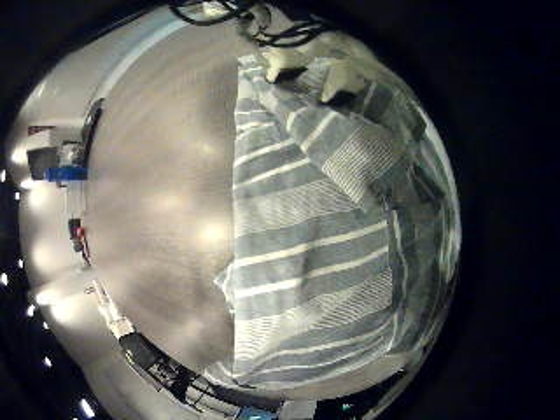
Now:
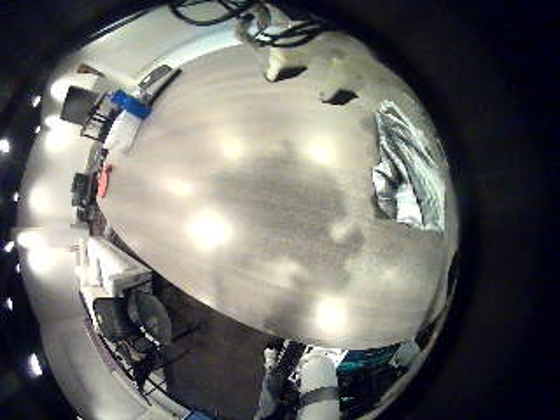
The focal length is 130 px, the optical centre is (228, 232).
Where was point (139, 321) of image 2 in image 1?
hidden
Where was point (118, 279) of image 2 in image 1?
hidden
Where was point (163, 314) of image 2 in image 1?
hidden
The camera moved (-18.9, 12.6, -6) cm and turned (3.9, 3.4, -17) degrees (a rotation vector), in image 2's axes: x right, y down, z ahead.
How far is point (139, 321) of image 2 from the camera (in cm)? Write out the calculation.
Same point in image 1: hidden, so can't triangulate
Depth ~ 95.5 cm
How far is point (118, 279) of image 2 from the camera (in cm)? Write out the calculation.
Same point in image 1: hidden, so can't triangulate
Depth ~ 93.7 cm
